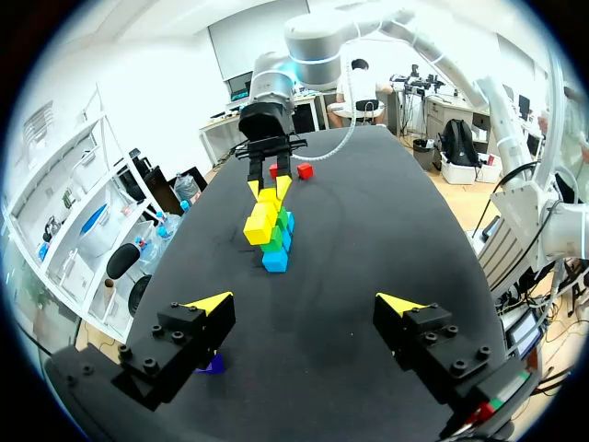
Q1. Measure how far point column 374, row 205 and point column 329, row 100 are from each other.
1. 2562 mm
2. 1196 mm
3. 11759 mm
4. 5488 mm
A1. 1. 2562 mm

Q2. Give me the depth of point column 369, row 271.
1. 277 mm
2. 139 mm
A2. 1. 277 mm

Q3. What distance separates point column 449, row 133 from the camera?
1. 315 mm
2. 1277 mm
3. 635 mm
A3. 2. 1277 mm

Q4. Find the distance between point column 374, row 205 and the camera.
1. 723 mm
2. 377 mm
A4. 2. 377 mm

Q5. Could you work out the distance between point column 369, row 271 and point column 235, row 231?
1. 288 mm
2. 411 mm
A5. 1. 288 mm

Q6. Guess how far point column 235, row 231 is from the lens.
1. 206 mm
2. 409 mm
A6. 2. 409 mm

